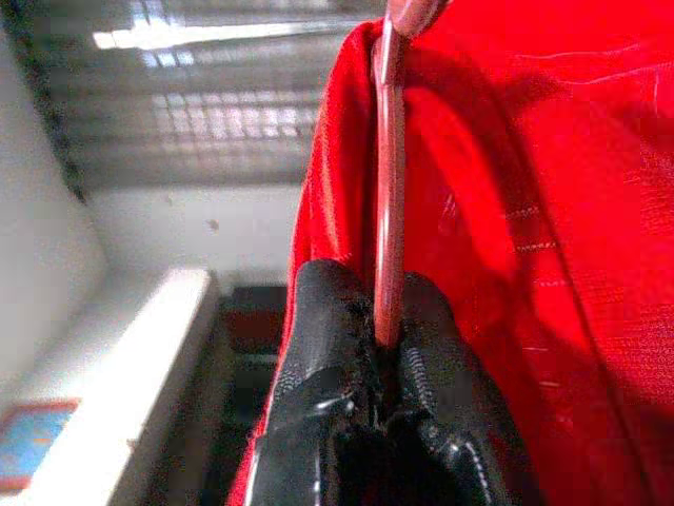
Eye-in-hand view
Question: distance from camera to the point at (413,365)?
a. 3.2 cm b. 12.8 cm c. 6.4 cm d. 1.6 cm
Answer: c. 6.4 cm

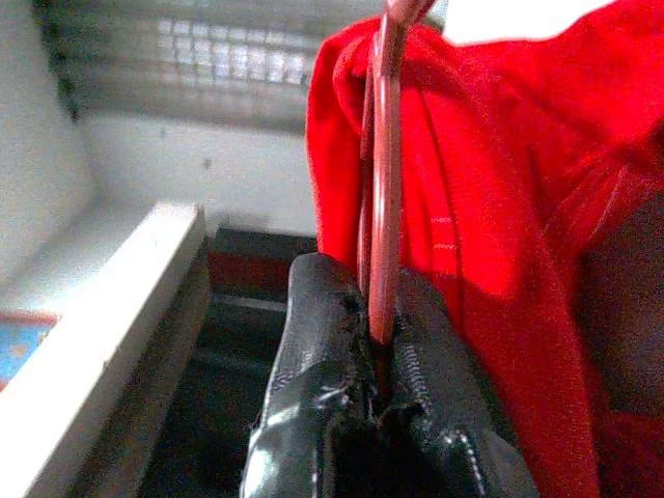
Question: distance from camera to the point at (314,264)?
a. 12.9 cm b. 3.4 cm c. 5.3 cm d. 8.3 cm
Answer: d. 8.3 cm

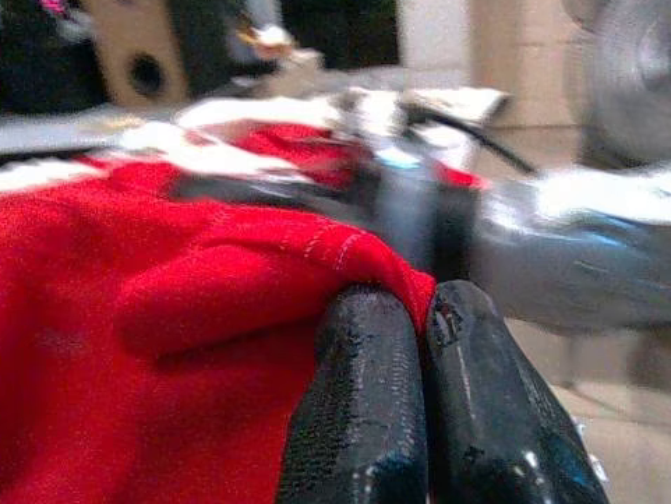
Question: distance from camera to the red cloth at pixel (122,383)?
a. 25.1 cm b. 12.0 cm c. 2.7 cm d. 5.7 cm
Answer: b. 12.0 cm

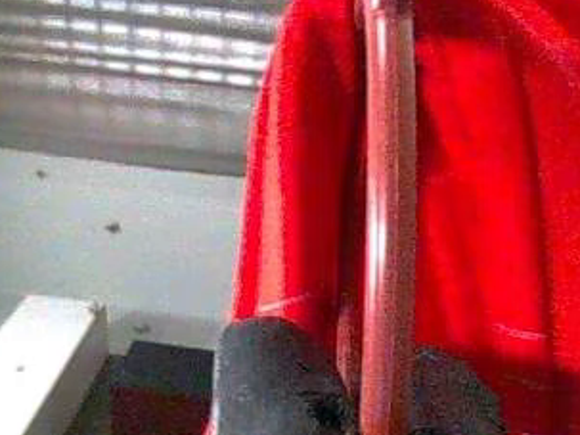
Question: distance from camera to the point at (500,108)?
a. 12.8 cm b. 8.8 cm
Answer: a. 12.8 cm

